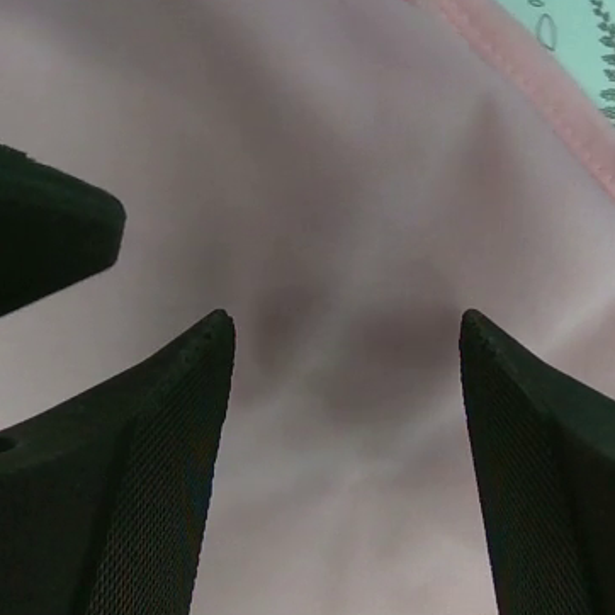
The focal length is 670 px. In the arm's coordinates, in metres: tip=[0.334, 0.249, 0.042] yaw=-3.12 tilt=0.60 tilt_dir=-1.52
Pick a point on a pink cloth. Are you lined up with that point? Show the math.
Pink cloth: pixel (349, 337)
Spot straight below the gripper: (345, 308)
Error right in the image ≈ 0.001 m
Error up in the image ≈ -0.008 m
Image right, in the arm's axes = (cos(yaw), sin(yaw)) = (cos(-3.12), sin(-3.12)) = (-1.000, -0.022)
Image up, in the arm's axes = (-sin(yaw), cos(yaw)) = (0.022, -1.000)
Move = error right × image right + error up × image up = 0.001 × (-1.000, -0.022) + (-0.008) × (0.022, -1.000) = (-0.001, 0.008) m
New position = tip + move = (0.334, 0.249) + (-0.001, 0.008) = (0.333, 0.257) m
Length of the move = √((-0.001)² + 0.008²) = 0.008 m
Lined up (within 0.02 m)? 0.008 < 0.02, so yes
